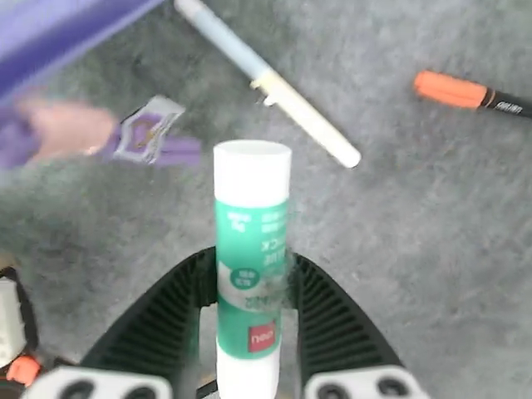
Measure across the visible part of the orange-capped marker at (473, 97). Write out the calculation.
Physical size ≈ 1.5 cm
Edge pixels: (470, 108), (477, 83)
Size in pixels = √((477 - 470)² + (108 - 83)²) = 26 px
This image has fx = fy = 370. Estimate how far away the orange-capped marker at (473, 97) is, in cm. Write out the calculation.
Distance from the camera = focal length × physical size / size in pixels = 370 × 1.5 / 26 = 21.3 cm
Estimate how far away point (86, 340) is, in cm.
27.2
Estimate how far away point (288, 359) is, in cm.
27.8
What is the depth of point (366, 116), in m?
0.24
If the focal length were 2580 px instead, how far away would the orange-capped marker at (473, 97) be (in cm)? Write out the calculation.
Distance from the camera = focal length × physical size / size in pixels = 2580 × 1.5 / 26 = 148.8 cm
